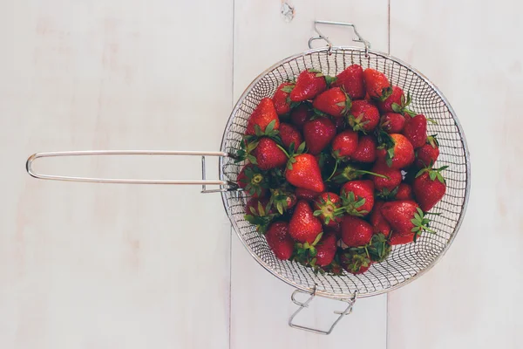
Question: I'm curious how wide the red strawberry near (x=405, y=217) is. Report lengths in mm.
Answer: Maybe 32 mm.

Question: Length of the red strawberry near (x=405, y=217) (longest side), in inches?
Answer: 1.9 in or so.

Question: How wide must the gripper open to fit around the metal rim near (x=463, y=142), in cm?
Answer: Somewhere near 22.2 cm.

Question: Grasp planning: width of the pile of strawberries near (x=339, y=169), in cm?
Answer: It's about 17.9 cm across.

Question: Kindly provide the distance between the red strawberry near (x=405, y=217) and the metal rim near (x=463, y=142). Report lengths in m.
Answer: Approximately 0.098 m.

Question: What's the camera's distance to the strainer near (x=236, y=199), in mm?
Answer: I'd say 625 mm.

